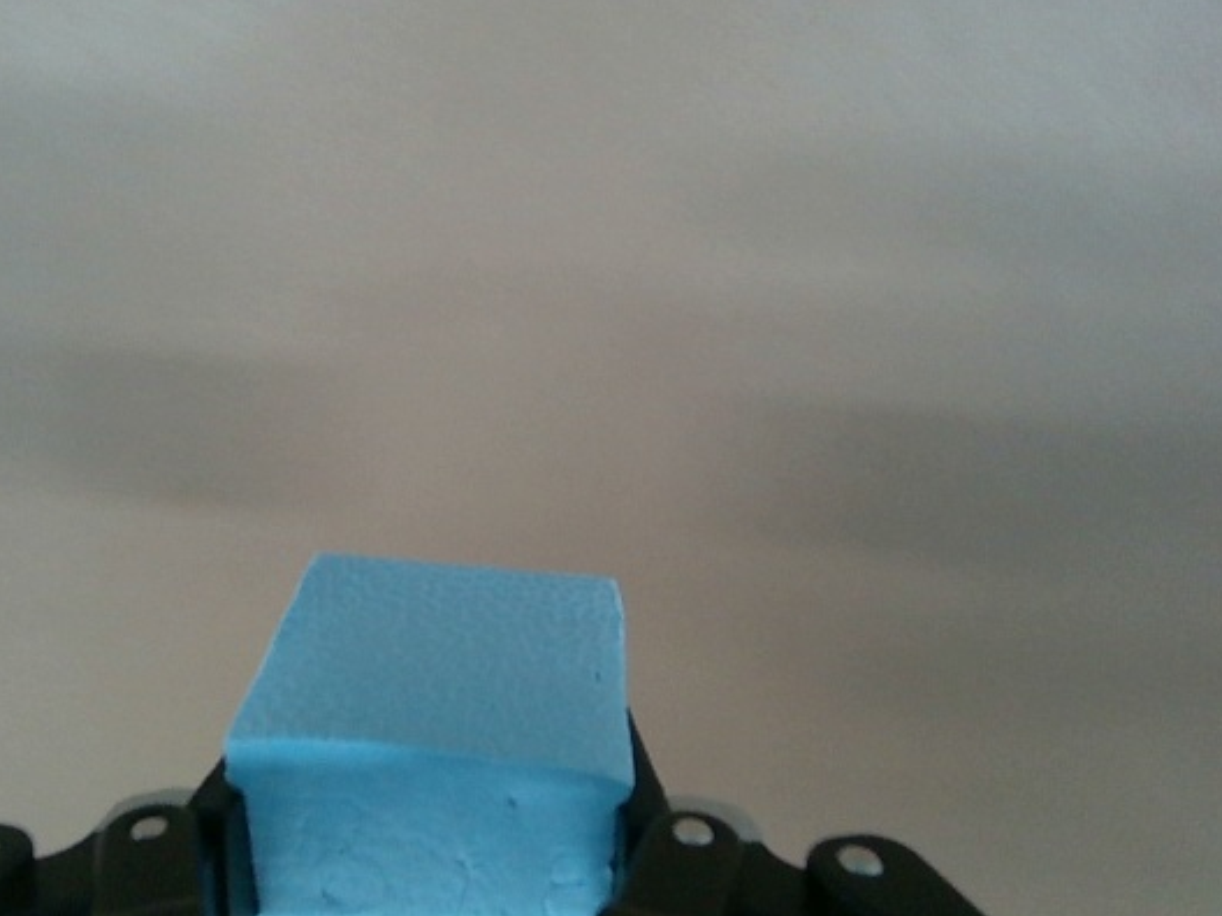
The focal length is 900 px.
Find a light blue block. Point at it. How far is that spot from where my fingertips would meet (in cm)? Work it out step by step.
Where the fingertips would meet: pixel (444, 783), depth ≈ 16.4 cm
Light blue block: pixel (430, 747), depth ≈ 11.9 cm
Ahead = object depth − fingertip depth = 11.9 − 16.4 = -4.5 cm
Right of the fingertips ≈ 0.1 cm
Down from the fingertips ≈ -2.2 cm
Straight-line distance = √(ahead² + right² + down²) = √((-4.5)² + 0.1² + (-2.2)²) = 5.0 cm
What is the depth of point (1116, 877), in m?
0.452
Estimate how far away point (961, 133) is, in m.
0.330
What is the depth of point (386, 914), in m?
0.125
